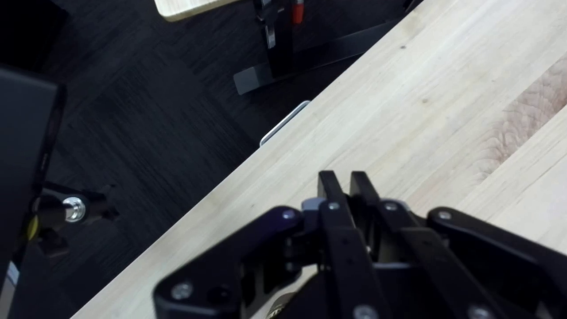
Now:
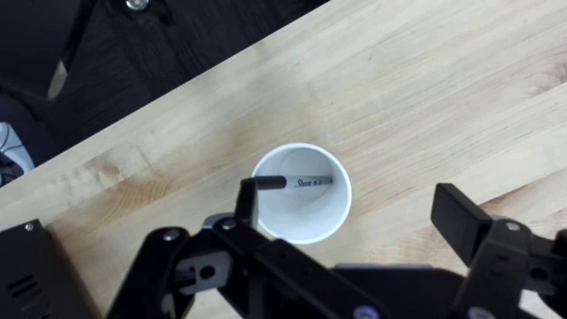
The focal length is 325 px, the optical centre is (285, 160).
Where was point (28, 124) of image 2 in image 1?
out of view
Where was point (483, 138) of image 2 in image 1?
hidden
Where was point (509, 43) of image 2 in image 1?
[442, 140]
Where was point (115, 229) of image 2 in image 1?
out of view
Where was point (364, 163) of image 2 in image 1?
hidden
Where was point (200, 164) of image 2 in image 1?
out of view
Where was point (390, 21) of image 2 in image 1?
[329, 146]
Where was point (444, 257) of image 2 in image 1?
out of view
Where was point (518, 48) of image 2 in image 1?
[451, 143]
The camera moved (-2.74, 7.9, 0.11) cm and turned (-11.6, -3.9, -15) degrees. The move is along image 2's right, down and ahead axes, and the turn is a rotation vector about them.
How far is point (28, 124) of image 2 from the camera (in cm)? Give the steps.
Match in image 1: out of view, so can't triangulate
Depth by eye: about 135.6 cm
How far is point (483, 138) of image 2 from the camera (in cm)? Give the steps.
Match in image 1: hidden, so can't triangulate
Depth by eye: about 35.6 cm
